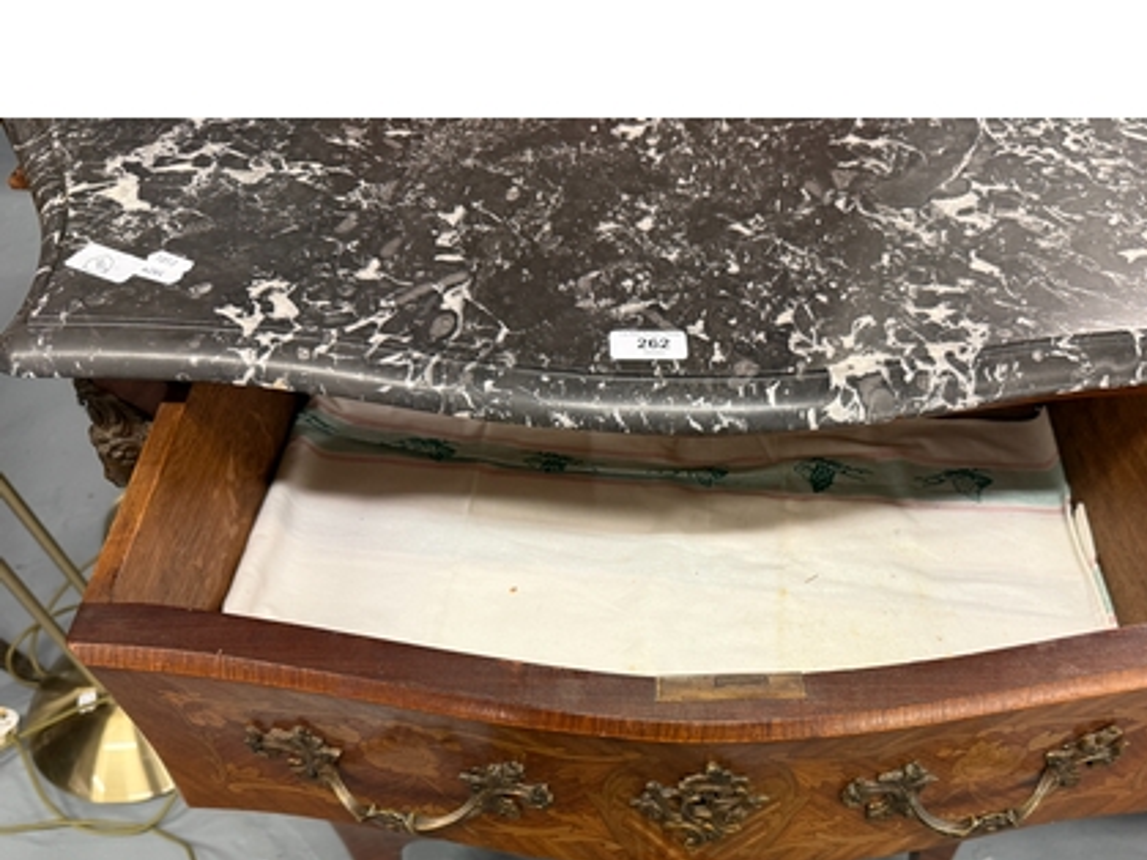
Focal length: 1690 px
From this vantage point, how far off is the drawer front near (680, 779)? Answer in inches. about 33 in
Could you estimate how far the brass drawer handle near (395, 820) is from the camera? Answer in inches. about 36 in
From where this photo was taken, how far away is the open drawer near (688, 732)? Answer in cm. about 80 cm
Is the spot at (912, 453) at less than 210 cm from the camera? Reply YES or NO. YES
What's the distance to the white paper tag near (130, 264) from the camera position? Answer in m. about 0.84 m
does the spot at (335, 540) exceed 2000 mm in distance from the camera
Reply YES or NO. NO
